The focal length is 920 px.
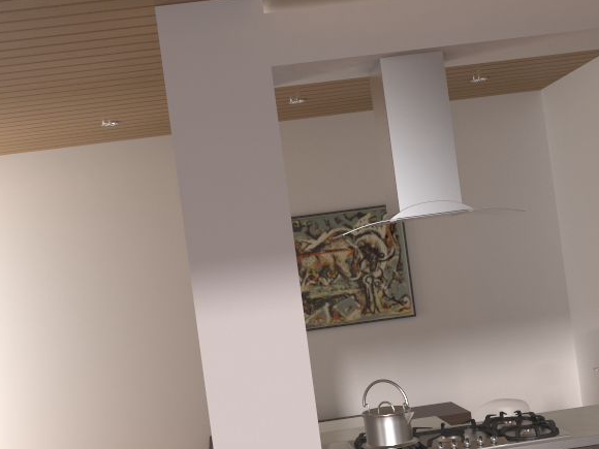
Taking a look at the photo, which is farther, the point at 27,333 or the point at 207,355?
the point at 27,333

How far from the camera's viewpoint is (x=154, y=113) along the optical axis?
5483 millimetres

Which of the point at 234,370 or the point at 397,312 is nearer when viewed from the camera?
the point at 234,370

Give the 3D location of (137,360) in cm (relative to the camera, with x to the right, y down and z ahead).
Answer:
(-111, 94, 623)

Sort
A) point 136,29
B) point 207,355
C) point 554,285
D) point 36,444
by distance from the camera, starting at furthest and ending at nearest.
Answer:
point 554,285, point 36,444, point 136,29, point 207,355

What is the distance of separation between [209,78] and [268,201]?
51cm

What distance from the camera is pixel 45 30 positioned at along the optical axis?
353 centimetres

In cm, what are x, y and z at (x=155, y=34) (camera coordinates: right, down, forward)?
(-59, -78, 381)

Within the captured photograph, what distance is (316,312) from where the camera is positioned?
635 centimetres

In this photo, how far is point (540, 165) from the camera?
6574 millimetres

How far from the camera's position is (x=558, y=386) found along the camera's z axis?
6488mm

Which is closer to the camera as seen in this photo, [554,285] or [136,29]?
[136,29]

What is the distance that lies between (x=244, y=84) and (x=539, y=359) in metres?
3.89

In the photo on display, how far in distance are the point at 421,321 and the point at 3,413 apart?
2.95 m

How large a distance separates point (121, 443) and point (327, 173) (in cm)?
235

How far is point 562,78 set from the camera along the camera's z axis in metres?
6.21

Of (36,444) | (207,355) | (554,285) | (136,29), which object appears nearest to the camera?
(207,355)

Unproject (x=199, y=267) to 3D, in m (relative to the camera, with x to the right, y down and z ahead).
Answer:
(-0.37, 0.16, 3.39)

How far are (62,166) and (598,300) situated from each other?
3697 mm

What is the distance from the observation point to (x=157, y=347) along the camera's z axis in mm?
6250

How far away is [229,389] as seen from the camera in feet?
11.1

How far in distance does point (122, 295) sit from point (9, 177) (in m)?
1.11

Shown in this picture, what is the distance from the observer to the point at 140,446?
620 centimetres
